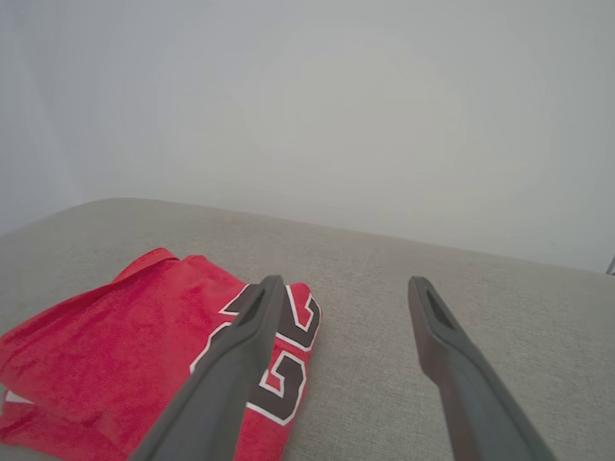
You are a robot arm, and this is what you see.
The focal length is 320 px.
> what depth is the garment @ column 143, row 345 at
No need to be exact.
The range from the camera to the garment @ column 143, row 345 is 9 inches.
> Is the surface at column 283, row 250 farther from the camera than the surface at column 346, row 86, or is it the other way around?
Given the surface at column 283, row 250 and the surface at column 346, row 86, the farther one from the lens is the surface at column 346, row 86.
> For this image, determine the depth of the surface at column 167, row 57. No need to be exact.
The surface at column 167, row 57 appears at a camera distance of 25 inches.
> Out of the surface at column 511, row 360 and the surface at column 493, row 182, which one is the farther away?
Of the surface at column 511, row 360 and the surface at column 493, row 182, the camera is farther from the surface at column 493, row 182.
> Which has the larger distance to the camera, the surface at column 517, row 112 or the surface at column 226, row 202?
Looking at the surface at column 517, row 112 and the surface at column 226, row 202, the one further back is the surface at column 226, row 202.
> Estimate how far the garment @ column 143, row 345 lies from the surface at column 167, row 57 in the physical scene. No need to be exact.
The vector from the surface at column 167, row 57 to the garment @ column 143, row 345 has a length of 23 inches.
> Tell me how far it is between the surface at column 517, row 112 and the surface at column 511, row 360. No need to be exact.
As the crow flies, the surface at column 517, row 112 to the surface at column 511, row 360 is 15 inches.
